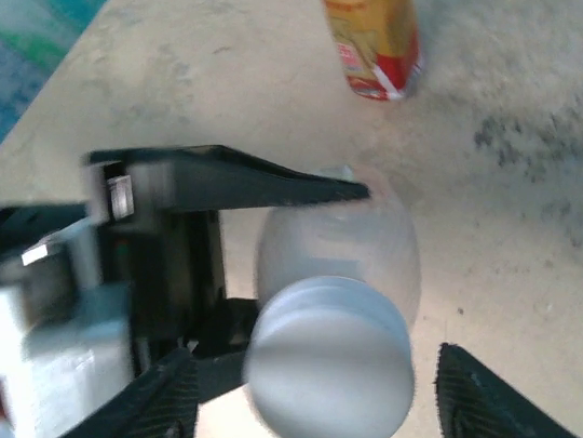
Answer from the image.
### Checking: how far is the spot at [367, 67] from my camera right now?
A) 373 millimeters
B) 601 millimeters
A)

### Can you tell how far the spot at [360, 24] is from the camera?
A) 322 millimeters
B) 485 millimeters
A)

### Guess how far the white cap near [331, 376] is from the lens.
A) 23 millimeters
B) 191 millimeters
C) 94 millimeters
D) 46 millimeters
C)

### Tell me how far into the scene the spot at [460, 44] sits, measured from the camera.
A) 410 millimeters
B) 590 millimeters
A)

### Between the spot at [54, 383] and the spot at [154, 138], which is further from where the shot was taken?
A) the spot at [154, 138]
B) the spot at [54, 383]
A)

### Of the spot at [171, 254] and the spot at [472, 389], which has the smaller depth?
A) the spot at [472, 389]
B) the spot at [171, 254]
A)

### What is the true 3D distance from the spot at [171, 254] to the white cap near [331, 376]?
A) 89 millimeters
B) 148 millimeters
A)

### Please estimate how far the spot at [472, 389] lies from the spot at [360, 24].
A) 203 millimeters
B) 134 millimeters
C) 88 millimeters
D) 308 millimeters
D)

